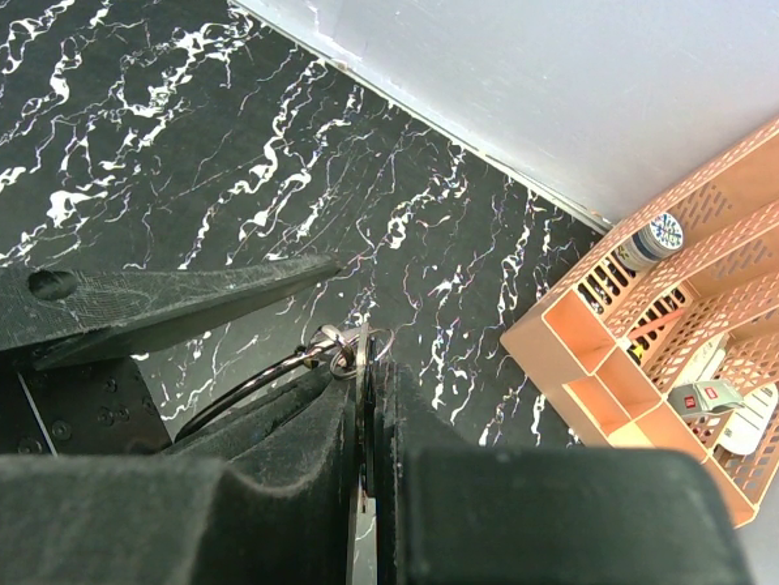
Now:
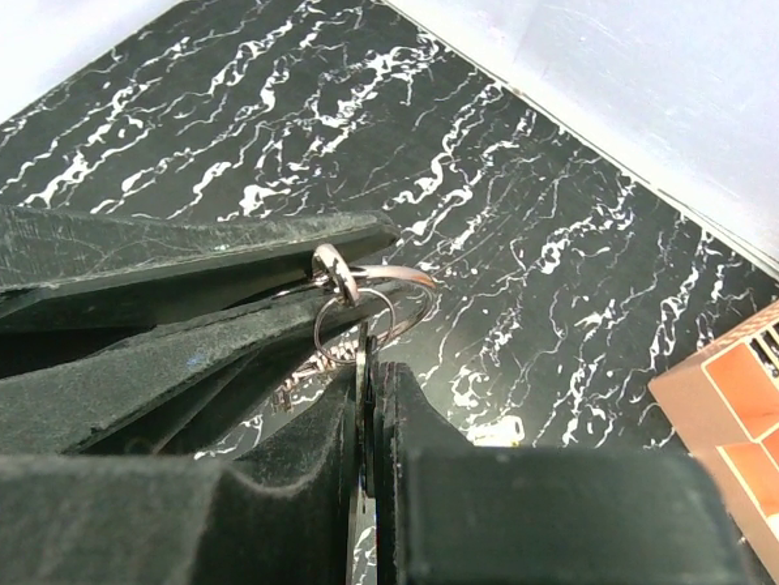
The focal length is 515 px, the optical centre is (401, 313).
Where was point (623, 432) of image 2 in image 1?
[484, 388]
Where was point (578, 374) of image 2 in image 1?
[438, 340]
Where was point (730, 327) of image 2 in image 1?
[560, 275]
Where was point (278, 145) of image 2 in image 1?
[83, 142]
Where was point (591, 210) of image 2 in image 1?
[429, 182]
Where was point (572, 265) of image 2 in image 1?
[417, 237]
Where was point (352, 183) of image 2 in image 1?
[180, 178]
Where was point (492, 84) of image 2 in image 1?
[315, 60]
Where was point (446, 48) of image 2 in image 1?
[262, 24]
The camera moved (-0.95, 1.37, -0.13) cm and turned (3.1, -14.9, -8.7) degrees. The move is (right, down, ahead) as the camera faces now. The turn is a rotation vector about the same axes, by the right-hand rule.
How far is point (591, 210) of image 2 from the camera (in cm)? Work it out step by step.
Match in image 1: (429, 182)
Lens distortion: small
Corrected for the turn = (429, 182) rotated by (-3.1, 14.9, 8.7) degrees = (585, 221)
Shift in y = 221 - 210 = 11 px
Pixels from centre = 221 - 313 = -92 px
Depth = (focal length * move down - pixels from centre * move ahead) / shift = (515 * 1.37 - (-92) * (-0.13)) / 11 = (705.55 - 11.96) / 11 = 693.59 / 11 = 63.1 cm
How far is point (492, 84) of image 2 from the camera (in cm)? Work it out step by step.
Match in image 1: (315, 60)
Lens distortion: small
Corrected for the turn = (315, 60) rotated by (-3.1, 14.9, 8.7) degrees = (486, 94)
Shift in y = 94 - 84 = 10 px
Pixels from centre = 94 - 313 = -219 px
Depth = (focal length * move down - pixels from centre * move ahead) / shift = (515 * 1.37 - (-219) * (-0.13)) / 10 = (705.55 - 28.47) / 10 = 677.08 / 10 = 67.7 cm
